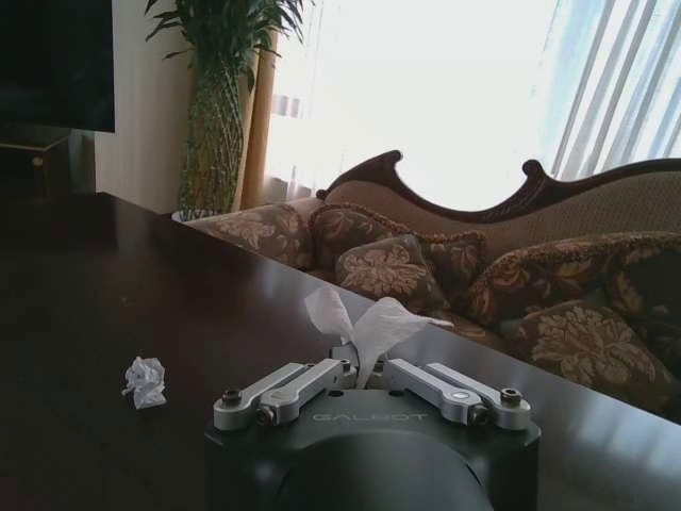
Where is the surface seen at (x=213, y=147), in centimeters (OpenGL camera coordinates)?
(-64.8, 58.7, -218.0)

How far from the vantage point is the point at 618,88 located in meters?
1.806

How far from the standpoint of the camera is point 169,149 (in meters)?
2.774

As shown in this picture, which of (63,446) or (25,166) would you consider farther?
(25,166)

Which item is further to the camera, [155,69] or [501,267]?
[155,69]

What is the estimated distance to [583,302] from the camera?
4.043ft

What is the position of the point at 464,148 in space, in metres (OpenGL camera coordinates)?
(0.672, 0.577, -2.163)

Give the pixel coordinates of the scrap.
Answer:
[145,381]

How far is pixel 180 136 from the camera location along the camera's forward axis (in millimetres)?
2790

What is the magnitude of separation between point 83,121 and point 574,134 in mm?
2409

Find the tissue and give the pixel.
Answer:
(374, 323)

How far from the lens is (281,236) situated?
1.570 metres

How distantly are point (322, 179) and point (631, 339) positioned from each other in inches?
73.28

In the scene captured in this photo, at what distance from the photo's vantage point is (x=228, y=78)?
1.953 metres

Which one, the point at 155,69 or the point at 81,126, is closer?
the point at 81,126

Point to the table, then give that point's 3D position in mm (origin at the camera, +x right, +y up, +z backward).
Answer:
(85, 289), at (-300, -36, -492)

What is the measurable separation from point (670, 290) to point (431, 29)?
1.635 m

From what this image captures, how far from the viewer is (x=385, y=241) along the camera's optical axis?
5.159 ft

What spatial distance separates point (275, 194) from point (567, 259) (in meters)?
1.986

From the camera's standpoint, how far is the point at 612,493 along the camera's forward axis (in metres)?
0.332
